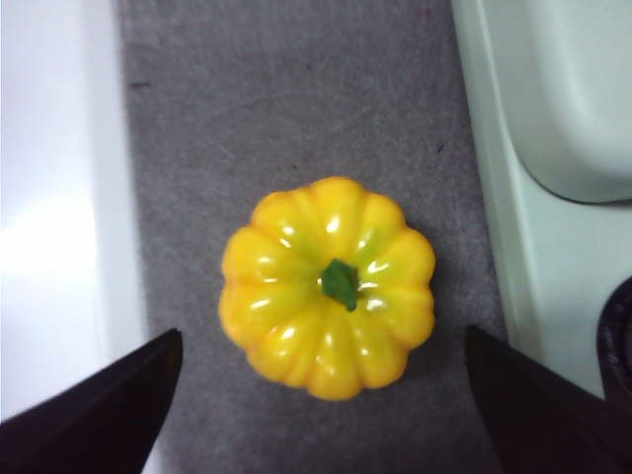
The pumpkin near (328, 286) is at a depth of 0.146 m.
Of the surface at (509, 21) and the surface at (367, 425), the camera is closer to the surface at (509, 21).
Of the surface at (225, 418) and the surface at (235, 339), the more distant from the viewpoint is the surface at (225, 418).
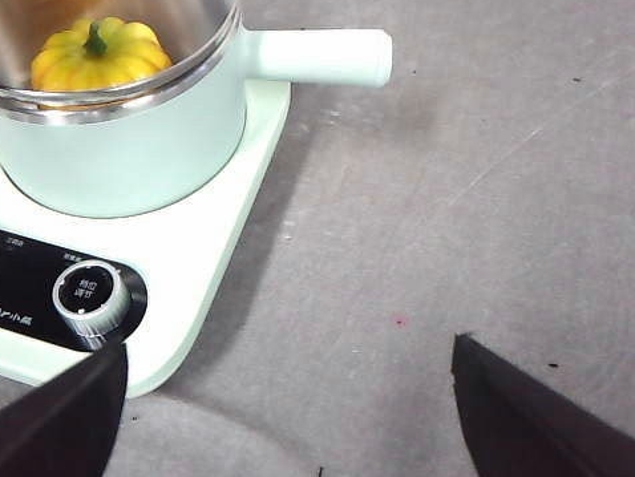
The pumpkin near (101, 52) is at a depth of 0.328 m.
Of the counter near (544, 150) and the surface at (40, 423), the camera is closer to the surface at (40, 423).
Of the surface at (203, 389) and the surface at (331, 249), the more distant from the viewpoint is the surface at (331, 249).
